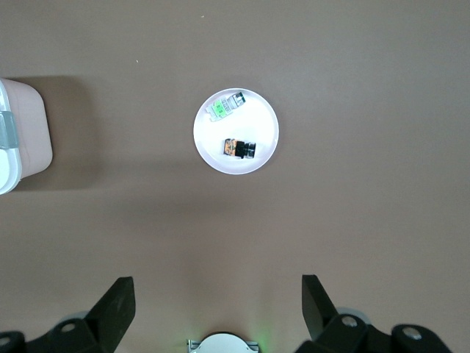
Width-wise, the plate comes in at 7.3 in.
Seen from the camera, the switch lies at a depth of 24.2 in.
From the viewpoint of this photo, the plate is 24.5 in away.
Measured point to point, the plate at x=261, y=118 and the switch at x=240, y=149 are 3.2 in apart.
